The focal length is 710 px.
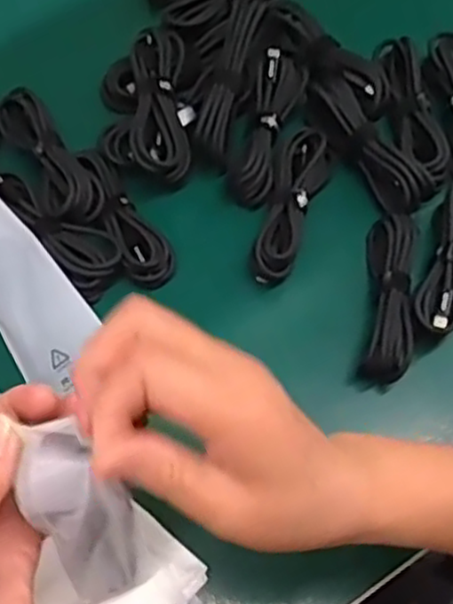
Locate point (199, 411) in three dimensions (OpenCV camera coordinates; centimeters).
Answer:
(-0.9, 3.8, 24.7)

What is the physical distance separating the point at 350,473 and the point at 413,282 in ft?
0.665

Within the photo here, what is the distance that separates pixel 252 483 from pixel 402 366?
0.195m

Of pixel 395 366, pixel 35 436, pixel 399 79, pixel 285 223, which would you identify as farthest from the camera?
pixel 399 79

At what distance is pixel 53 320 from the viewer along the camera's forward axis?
16.29 inches

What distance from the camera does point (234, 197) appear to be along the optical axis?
50.1 centimetres

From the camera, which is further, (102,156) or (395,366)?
(102,156)

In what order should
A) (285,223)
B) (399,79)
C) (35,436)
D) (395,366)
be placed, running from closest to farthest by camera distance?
1. (35,436)
2. (395,366)
3. (285,223)
4. (399,79)

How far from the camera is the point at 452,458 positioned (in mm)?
318

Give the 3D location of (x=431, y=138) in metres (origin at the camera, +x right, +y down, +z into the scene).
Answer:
(0.132, -0.103, 0.506)

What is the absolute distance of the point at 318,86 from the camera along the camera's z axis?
1.698 ft

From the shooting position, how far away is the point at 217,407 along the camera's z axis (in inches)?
9.73

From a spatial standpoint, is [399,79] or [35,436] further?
[399,79]

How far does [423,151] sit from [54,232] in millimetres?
248

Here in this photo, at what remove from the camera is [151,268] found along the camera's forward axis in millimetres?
456

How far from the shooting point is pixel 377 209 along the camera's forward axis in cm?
50.2

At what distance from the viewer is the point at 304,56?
536mm

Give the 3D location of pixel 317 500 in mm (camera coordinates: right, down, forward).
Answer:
(34, 75, 264)

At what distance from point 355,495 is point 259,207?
0.258 m

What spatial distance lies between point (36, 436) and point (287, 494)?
0.322 feet

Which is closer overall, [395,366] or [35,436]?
[35,436]

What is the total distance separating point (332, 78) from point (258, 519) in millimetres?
353

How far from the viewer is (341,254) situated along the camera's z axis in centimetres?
49.3
